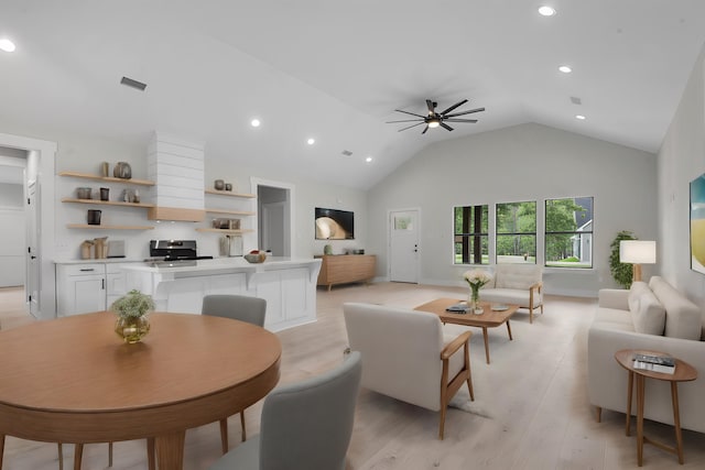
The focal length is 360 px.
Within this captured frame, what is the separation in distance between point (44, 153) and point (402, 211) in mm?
7381

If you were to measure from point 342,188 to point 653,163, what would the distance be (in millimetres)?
6470

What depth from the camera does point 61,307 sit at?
485 centimetres

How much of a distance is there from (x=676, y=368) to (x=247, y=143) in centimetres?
647

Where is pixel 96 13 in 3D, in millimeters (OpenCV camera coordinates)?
(-2679, -2316, 3748)

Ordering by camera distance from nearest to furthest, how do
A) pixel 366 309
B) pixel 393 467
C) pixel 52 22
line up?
pixel 393 467
pixel 366 309
pixel 52 22

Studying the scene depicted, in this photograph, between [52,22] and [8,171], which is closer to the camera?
[52,22]

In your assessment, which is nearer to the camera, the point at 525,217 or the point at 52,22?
the point at 52,22

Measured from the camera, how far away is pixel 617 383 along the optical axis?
2260 mm

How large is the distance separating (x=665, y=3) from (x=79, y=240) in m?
6.86

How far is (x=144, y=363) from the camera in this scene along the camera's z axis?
4.16ft

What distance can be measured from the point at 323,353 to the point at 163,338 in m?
2.27

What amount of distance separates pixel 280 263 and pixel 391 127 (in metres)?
4.86

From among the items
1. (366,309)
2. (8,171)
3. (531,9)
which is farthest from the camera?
(8,171)

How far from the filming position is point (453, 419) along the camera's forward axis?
237 centimetres

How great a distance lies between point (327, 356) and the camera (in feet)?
11.8

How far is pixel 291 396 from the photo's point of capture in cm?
90

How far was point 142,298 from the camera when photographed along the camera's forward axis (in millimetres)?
1511

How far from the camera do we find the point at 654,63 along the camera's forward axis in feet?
10.1

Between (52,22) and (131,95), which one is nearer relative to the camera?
(52,22)

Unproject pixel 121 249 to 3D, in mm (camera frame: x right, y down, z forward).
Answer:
(-3537, 220, 5492)

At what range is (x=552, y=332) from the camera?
4.45m

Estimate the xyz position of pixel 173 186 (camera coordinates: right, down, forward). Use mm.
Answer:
(-2869, -777, 5742)
